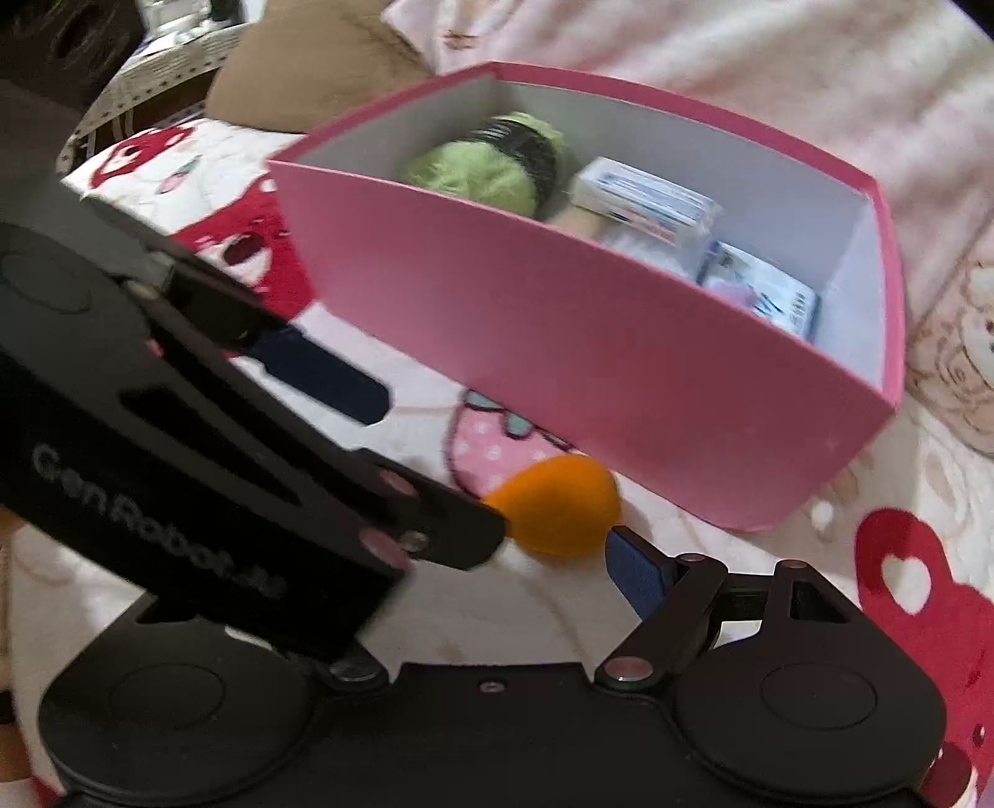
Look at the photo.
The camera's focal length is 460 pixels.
Q1. Counting pixel columns from the left edge, does the pink box at pixel (730, 416) come before the middle column?
A1. No.

Q2. Counting pixel columns from the left edge, does the pink box at pixel (730, 416) come before the middle column?
A2. No.

Q3. In the OpenGL convention, where the camera looks down the negative z axis, which object has the more negative z value, the green yarn ball or the orange sponge?
A3. The green yarn ball.

